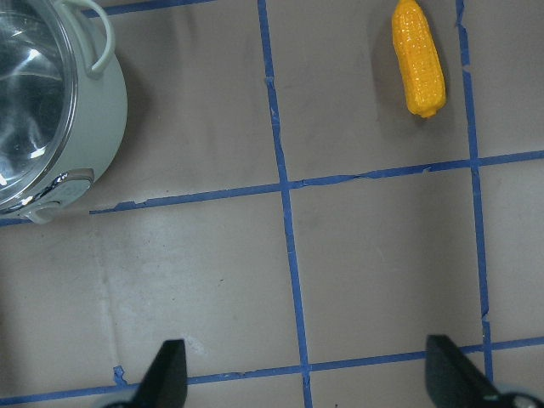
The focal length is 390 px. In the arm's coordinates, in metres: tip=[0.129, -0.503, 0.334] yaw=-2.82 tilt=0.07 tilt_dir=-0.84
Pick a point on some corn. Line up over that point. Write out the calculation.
Corn: at (422, 74)
Where the gripper would land: (292, 242)
Offset right in the picture ≈ 0.146 m
Offset up in the picture ≈ 0.193 m
Picture right, in the arm's axes = (cos(yaw), sin(yaw)) = (cos(-2.82), sin(-2.82)) = (-0.949, -0.316)
Picture up, in the arm's axes = (-sin(yaw), cos(yaw)) = (0.316, -0.949)
Move = offset right × picture right + offset up × picture up = 0.146 × (-0.949, -0.316) + 0.193 × (0.316, -0.949) = (-0.078, -0.229) m
Target = tip + move = (0.129, -0.503) + (-0.078, -0.229) = (0.051, -0.732) m
Distance to move = √((-0.078)² + (-0.229)²) = 0.242 m
Lined up already (within 0.02 m)? 0.242 ≥ 0.02, so no
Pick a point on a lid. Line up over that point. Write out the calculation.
Lid: at (36, 59)
Where the gripper would land: (292, 242)
Offset right in the picture ≈ -0.277 m
Offset up in the picture ≈ 0.212 m
Picture right, in the arm's axes = (cos(yaw), sin(yaw)) = (cos(-2.82), sin(-2.82)) = (-0.949, -0.316)
Picture up, in the arm's axes = (-sin(yaw), cos(yaw)) = (0.316, -0.949)
Move = offset right × picture right + offset up × picture up = -0.277 × (-0.949, -0.316) + 0.212 × (0.316, -0.949) = (0.330, -0.114) m
Target = tip + move = (0.129, -0.503) + (0.330, -0.114) = (0.459, -0.617) m
Distance to move = √(0.330² + (-0.114)²) = 0.349 m
Lined up already (within 0.02 m)? 0.349 ≥ 0.02, so no
